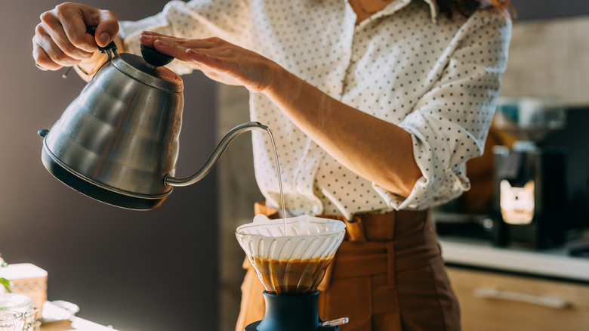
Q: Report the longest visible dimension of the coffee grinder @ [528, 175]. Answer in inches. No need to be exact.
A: 13 inches
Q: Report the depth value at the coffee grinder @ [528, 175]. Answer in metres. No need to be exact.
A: 1.85 metres
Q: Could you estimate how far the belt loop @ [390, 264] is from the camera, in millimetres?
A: 1096 millimetres
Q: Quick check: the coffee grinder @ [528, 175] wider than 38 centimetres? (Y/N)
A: N
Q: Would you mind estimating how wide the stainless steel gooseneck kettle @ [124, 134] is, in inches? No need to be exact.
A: 6 inches
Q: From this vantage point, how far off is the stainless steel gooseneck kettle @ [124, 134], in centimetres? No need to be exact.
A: 84 centimetres
